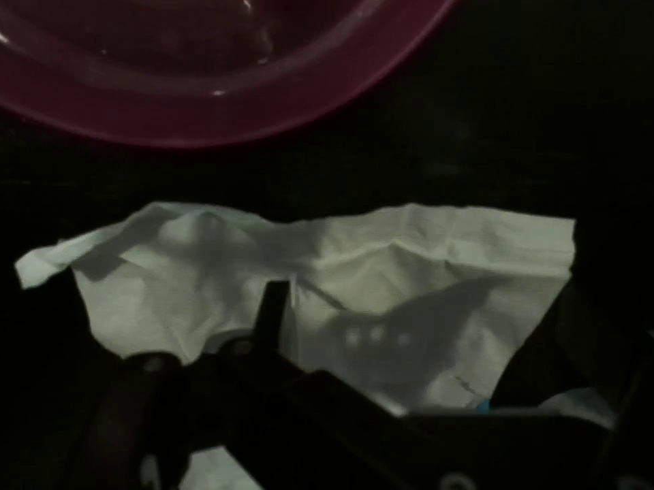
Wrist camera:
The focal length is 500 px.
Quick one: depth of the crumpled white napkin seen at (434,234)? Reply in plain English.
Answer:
That's 7.1 inches.
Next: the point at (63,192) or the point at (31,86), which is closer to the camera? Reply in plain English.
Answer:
Looks like the point at (31,86).
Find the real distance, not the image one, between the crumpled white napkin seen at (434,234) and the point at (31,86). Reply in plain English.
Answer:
About 5.3 inches.
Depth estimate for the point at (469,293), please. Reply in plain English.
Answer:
Around 7.5 inches.
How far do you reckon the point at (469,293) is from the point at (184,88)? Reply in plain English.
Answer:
Just about 4.9 inches.
